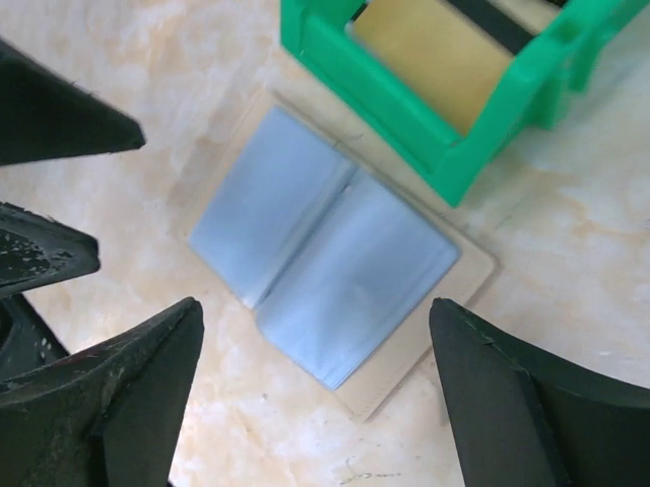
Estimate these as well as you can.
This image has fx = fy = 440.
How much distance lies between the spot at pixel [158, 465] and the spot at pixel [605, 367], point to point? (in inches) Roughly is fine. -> Best guess: 7 in.
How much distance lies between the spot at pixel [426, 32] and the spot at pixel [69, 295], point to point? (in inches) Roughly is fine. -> Best guess: 11 in.
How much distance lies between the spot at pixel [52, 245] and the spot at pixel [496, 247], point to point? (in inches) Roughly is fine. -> Best guess: 7 in.
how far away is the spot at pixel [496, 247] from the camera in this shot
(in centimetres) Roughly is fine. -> Roughly 20 cm.
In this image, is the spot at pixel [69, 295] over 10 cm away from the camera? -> yes
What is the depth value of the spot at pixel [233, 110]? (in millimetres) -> I'd estimate 263 mm.
